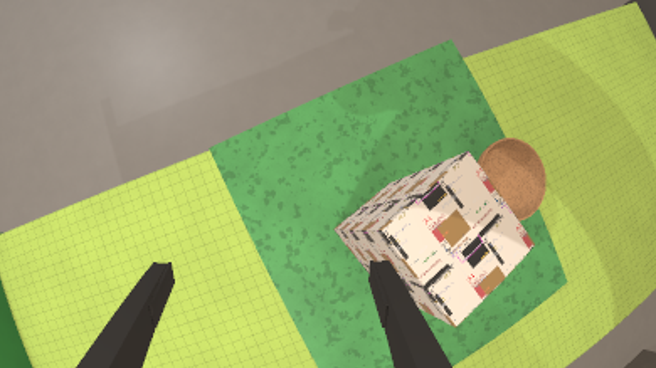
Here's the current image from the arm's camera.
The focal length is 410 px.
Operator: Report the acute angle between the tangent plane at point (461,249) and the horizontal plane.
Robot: about 0°
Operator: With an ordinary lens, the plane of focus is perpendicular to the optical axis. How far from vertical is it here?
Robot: about 80°
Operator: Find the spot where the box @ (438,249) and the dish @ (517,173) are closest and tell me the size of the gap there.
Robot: about 7.7 cm
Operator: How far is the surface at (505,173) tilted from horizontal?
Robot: about 0°
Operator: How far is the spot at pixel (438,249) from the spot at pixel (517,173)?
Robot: about 32.1 cm
